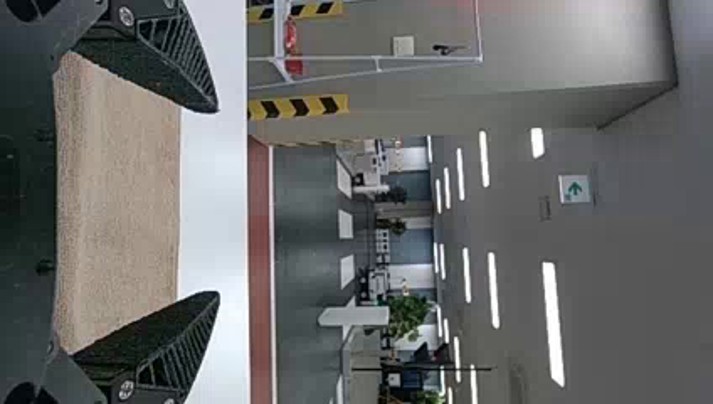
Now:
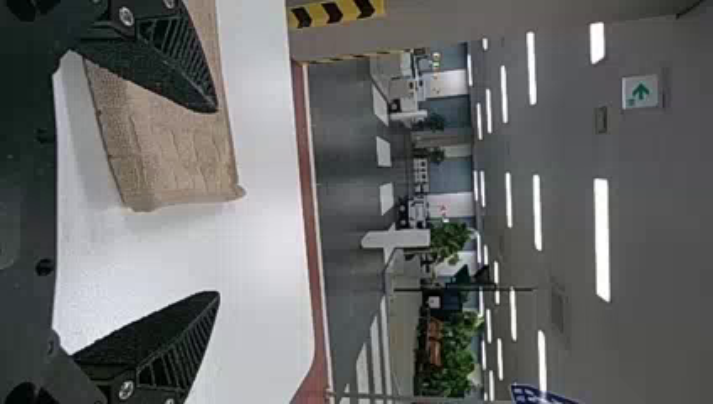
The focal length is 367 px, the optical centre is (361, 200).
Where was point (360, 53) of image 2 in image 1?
[325, 140]
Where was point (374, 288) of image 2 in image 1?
[330, 368]
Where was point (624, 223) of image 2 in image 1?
[571, 307]
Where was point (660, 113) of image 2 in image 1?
[592, 209]
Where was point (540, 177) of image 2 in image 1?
[495, 255]
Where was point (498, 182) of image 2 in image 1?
[457, 256]
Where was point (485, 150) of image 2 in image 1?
[444, 224]
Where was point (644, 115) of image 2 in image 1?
[580, 209]
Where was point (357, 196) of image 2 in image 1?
[316, 270]
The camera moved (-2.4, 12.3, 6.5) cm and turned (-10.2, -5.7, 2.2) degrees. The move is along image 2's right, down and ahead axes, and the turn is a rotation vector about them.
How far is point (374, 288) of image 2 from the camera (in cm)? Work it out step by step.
Match in image 1: (330, 368)
Lens distortion: small
Without the rotation = (330, 368) rotated by (10.2, 5.7, -2.2) degrees = (372, 294)
Disparity in y = 294 - 288 = 6 px, too small to triangulate
Depth by eye ≈ 552.2 cm
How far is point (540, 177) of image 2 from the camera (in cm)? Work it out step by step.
Match in image 1: (495, 255)
Lens distortion: small
Without the rotation = (495, 255) rotated by (10.2, 5.7, -2.2) degrees = (537, 184)
Disparity in y = 184 - 177 = 7 px, too small to triangulate
Depth by eye ≈ 576.0 cm
